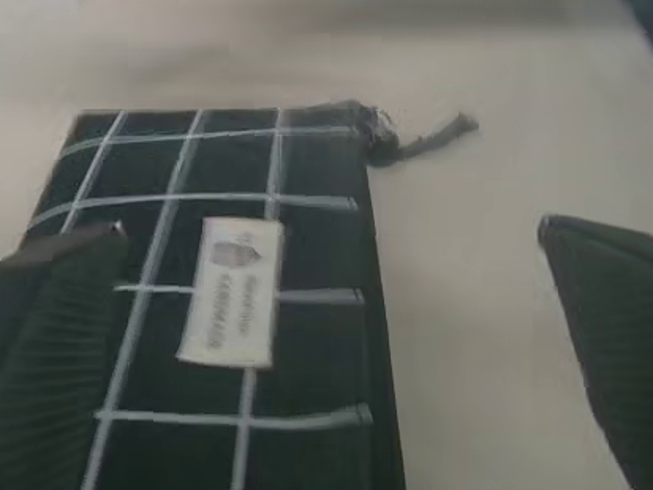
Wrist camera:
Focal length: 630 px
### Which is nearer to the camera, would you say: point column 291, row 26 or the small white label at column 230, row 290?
the small white label at column 230, row 290

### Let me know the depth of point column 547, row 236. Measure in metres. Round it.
roughly 0.10 metres

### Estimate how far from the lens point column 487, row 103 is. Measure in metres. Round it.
roughly 0.26 metres

